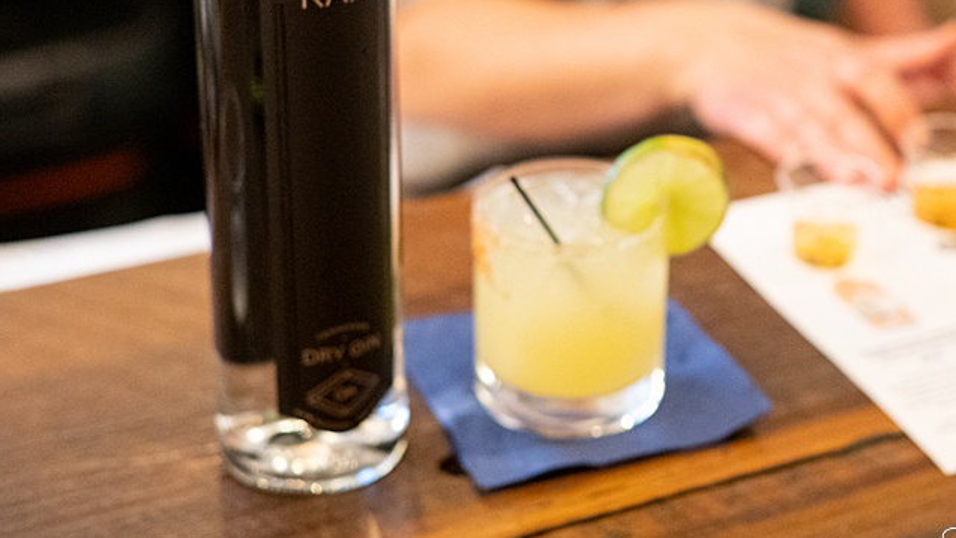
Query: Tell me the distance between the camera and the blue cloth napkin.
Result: I'd estimate 96.1 centimetres.
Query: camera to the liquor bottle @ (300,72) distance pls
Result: Around 90.0 centimetres.
